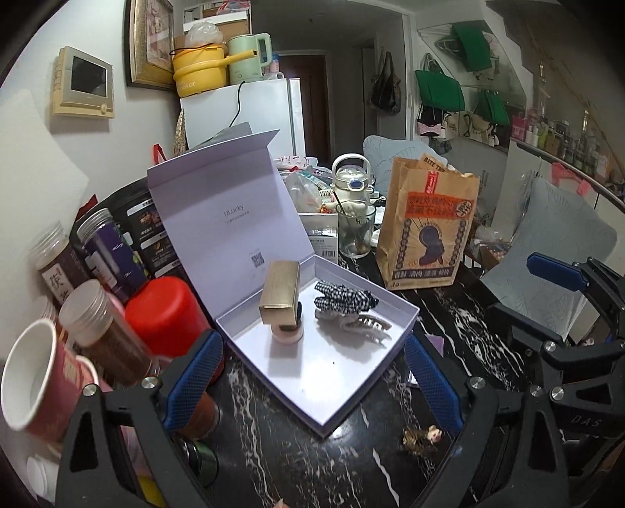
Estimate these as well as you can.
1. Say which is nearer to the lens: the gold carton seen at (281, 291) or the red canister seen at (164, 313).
red canister
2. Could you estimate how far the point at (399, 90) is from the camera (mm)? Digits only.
1611
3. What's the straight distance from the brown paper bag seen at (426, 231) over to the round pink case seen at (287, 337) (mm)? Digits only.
285
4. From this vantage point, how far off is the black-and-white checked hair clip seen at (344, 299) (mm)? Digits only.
317
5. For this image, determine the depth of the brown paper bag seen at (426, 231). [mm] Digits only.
371
